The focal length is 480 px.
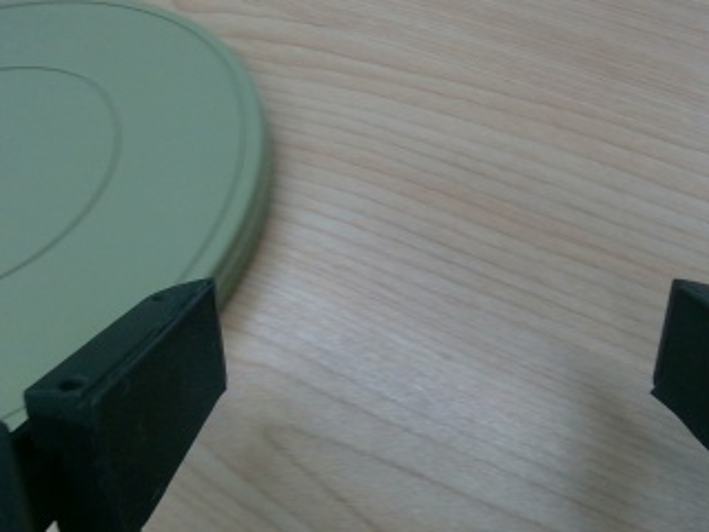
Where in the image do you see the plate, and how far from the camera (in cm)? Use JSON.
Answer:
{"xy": [60, 187], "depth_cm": 13.2}

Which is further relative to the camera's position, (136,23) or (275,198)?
(136,23)

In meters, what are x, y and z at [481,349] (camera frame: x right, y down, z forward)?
(0.031, 0.020, 0.115)

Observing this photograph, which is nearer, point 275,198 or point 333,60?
point 275,198

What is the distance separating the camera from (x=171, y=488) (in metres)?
0.11

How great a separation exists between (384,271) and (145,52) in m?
0.10

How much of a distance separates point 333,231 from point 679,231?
0.313 feet

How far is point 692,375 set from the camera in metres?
0.07

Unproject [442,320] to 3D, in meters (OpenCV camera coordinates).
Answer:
(0.022, 0.014, 0.119)

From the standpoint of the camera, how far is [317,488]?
0.10 metres

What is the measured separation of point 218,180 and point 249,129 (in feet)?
0.06

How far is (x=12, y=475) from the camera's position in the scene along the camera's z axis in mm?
53

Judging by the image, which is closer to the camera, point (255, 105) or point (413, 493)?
point (413, 493)

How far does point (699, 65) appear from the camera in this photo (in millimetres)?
155

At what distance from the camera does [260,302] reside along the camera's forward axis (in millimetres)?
127

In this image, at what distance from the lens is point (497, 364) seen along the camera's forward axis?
112 millimetres

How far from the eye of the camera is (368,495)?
102 mm

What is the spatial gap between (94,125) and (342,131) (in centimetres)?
7.1
